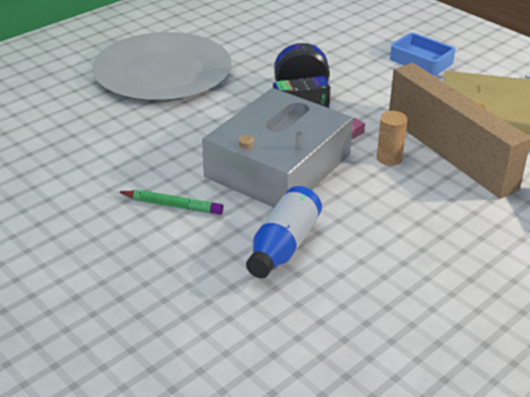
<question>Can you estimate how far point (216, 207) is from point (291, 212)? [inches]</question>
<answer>4 in.</answer>
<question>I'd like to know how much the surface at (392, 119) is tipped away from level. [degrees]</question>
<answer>1 degree.</answer>
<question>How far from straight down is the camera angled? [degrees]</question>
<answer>52 degrees.</answer>
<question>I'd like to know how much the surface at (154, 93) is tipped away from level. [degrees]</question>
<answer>12 degrees.</answer>
